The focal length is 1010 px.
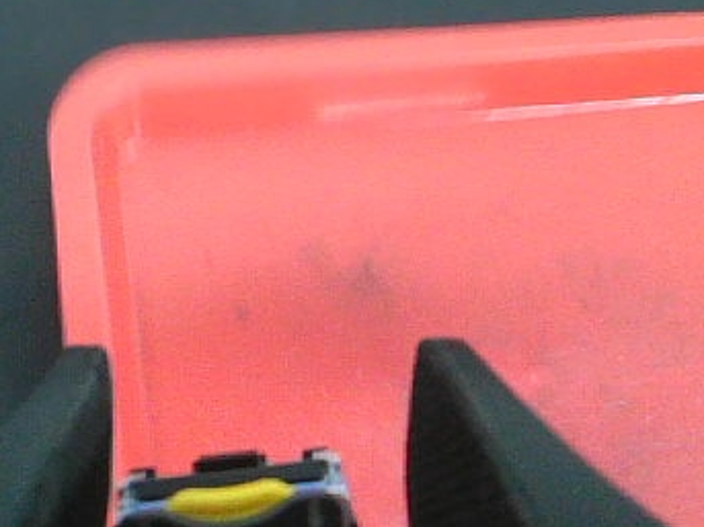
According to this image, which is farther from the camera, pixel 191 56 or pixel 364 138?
pixel 364 138

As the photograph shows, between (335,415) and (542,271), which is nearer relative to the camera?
(335,415)

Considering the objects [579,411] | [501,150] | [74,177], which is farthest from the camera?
[501,150]

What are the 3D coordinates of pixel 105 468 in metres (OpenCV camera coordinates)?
(-0.026, 0.021, 0.107)

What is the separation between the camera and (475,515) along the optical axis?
96 millimetres

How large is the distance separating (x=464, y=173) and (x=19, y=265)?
0.18 metres

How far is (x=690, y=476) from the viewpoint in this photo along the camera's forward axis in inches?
15.17

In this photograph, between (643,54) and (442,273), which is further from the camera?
(643,54)

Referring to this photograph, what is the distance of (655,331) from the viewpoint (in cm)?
40.5

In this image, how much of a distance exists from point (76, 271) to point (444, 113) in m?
0.17

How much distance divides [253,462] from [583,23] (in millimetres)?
328

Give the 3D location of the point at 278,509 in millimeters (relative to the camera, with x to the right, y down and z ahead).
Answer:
(-8, 27, 117)

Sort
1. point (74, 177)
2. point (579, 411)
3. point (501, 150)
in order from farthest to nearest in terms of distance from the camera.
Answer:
point (501, 150) > point (579, 411) > point (74, 177)

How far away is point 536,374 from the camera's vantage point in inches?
15.22

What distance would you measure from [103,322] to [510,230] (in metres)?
0.16

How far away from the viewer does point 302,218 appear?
388 millimetres

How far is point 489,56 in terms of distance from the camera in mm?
398

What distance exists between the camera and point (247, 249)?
0.38 meters

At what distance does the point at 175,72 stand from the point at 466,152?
4.90 inches

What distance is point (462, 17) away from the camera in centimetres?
43.9

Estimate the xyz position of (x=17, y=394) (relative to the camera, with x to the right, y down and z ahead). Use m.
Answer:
(-0.113, 0.045, 0.343)

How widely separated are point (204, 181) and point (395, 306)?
86mm

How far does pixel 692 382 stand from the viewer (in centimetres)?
40.0
